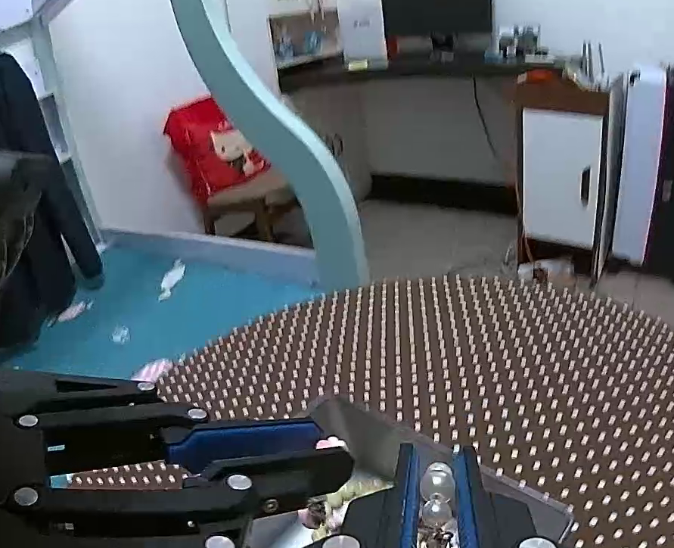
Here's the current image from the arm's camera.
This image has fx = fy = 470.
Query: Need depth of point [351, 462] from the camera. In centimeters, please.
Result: 15.7 centimeters
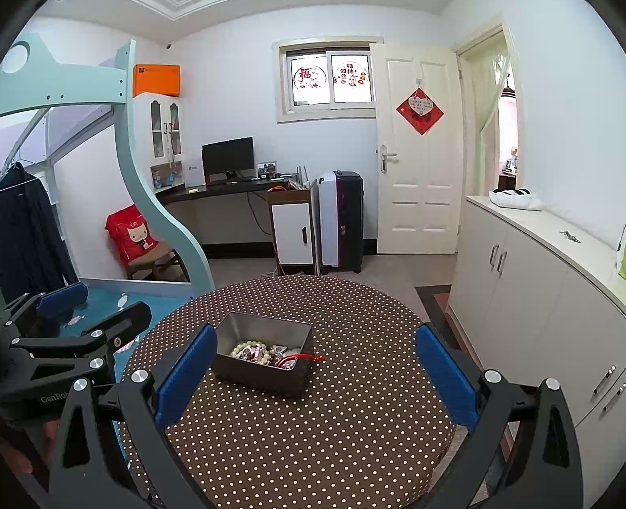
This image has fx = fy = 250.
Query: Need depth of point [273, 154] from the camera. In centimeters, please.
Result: 212.7 centimeters
